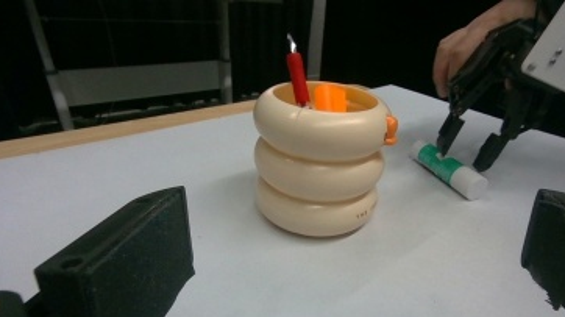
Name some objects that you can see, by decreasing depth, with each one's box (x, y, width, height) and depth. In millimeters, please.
1. orange plastic object: [314, 84, 32, 28]; 272 mm
2. red pen: [287, 34, 24, 72]; 263 mm
3. orange plastic object: [384, 116, 14, 29]; 239 mm

